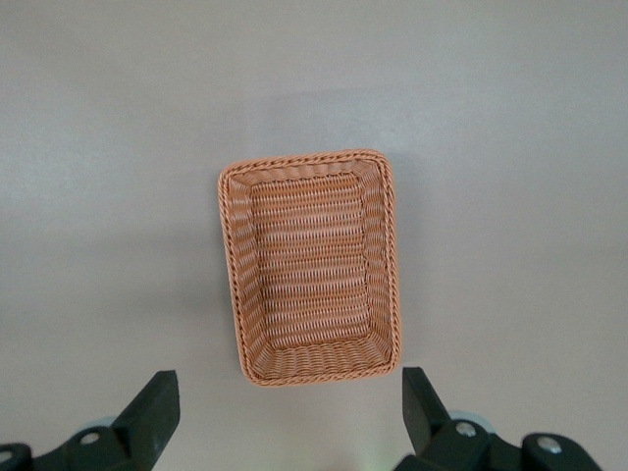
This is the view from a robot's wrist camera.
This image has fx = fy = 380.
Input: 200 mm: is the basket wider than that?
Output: yes
